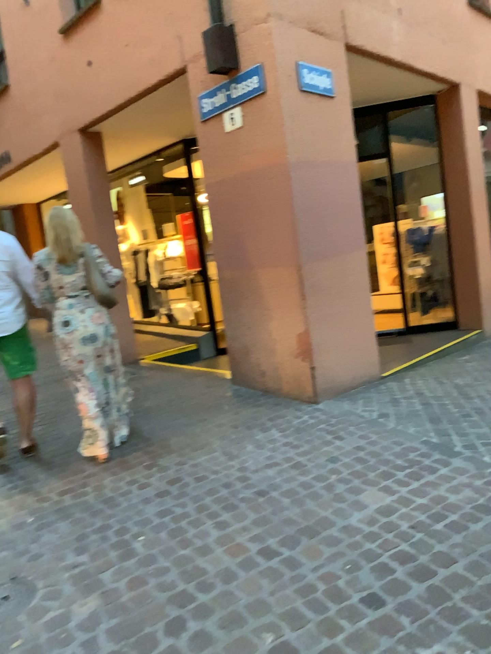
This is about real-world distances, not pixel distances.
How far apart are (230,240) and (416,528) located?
2772 millimetres

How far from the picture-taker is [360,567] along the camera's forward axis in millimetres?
2104

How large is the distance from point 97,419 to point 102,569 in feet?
4.37

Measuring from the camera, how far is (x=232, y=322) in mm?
4602

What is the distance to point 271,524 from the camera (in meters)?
2.49

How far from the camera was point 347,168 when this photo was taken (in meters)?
4.60

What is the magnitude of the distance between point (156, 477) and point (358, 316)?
2.41m

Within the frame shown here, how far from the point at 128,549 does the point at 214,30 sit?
3.58 meters

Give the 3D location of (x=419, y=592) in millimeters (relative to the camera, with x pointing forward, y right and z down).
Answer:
(1926, 618, 964)

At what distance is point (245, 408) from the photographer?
4.19m

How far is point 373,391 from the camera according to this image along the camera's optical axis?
4.42 m

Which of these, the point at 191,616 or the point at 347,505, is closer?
the point at 191,616

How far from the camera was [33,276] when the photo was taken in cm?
358

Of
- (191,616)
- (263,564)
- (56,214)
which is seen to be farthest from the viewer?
(56,214)

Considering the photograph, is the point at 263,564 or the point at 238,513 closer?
the point at 263,564

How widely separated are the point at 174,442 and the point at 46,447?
0.91 m

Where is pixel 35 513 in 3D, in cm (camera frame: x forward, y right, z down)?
(287, -110, 102)

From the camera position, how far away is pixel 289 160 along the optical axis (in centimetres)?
415

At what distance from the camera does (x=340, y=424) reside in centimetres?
368

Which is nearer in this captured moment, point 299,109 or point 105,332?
point 105,332

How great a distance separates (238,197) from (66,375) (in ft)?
6.18

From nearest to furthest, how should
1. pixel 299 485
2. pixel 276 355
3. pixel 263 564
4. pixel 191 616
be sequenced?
pixel 191 616
pixel 263 564
pixel 299 485
pixel 276 355

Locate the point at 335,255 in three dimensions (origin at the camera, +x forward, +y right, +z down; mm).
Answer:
(4508, 749, -532)
